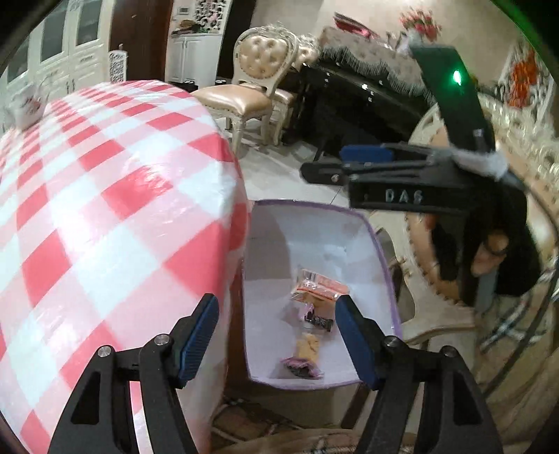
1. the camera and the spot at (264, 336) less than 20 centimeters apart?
no
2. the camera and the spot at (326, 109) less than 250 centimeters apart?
yes
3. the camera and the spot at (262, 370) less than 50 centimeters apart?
yes
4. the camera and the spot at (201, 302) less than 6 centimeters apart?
no
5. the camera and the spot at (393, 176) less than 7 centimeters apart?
no
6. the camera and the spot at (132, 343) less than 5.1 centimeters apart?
no
